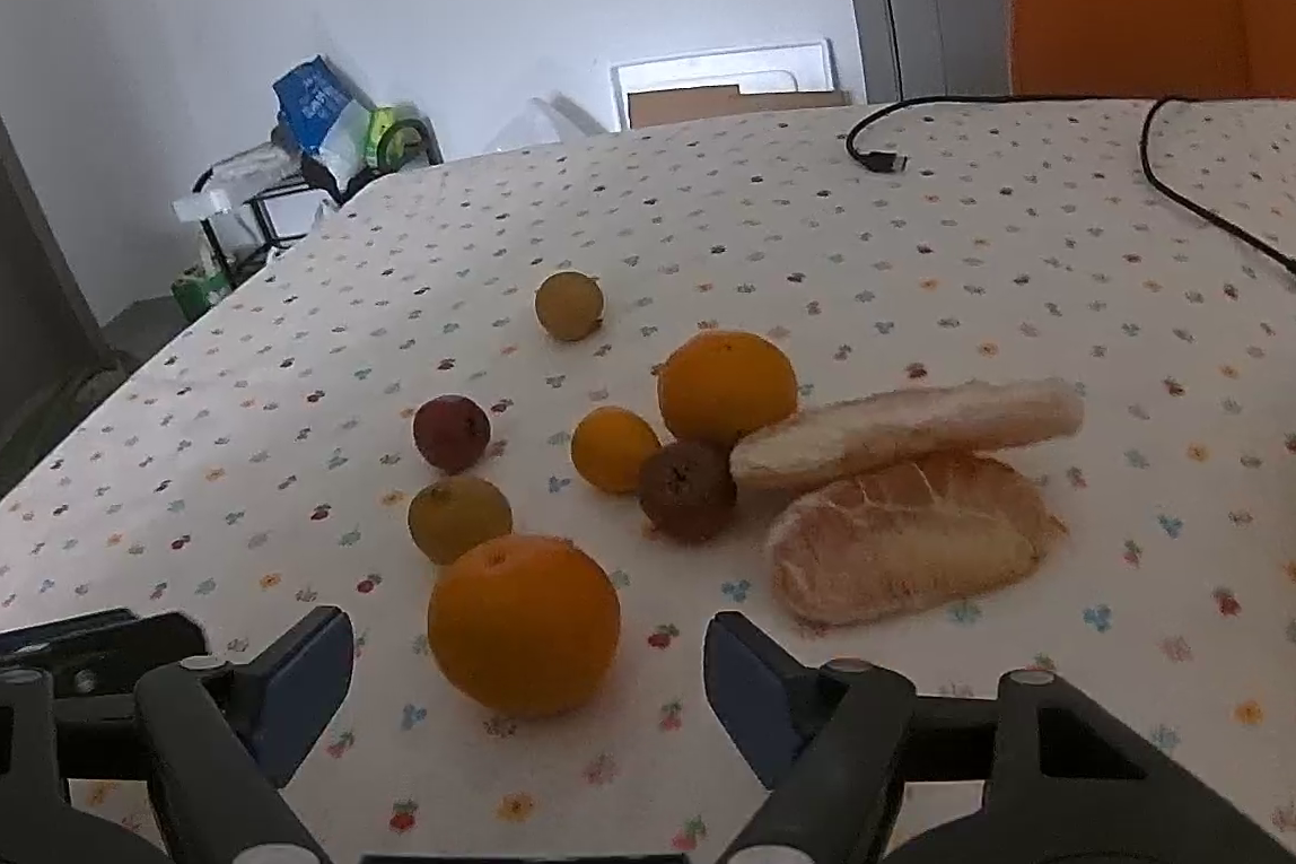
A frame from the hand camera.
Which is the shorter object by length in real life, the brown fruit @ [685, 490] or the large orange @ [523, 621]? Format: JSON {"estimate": "brown fruit"}
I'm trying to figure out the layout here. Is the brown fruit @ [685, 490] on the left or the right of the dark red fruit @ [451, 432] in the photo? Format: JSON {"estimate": "right"}
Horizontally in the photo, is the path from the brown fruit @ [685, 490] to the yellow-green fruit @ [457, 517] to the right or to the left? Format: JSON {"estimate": "left"}
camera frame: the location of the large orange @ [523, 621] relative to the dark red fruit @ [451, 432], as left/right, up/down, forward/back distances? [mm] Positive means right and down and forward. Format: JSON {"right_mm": 23, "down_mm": 37, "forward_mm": -93}
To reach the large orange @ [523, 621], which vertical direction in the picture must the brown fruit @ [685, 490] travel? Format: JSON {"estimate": "down"}
